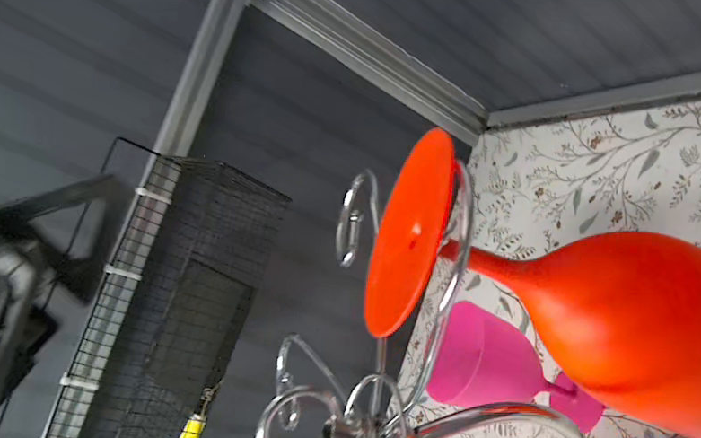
Relative to the camera, pixel (122, 313) is deeper than pixel (472, 425) by 497 mm.
Pixel (550, 196) lies at roughly 713 mm from the camera.
Pixel (121, 105) has a depth from the camera of 792 mm.
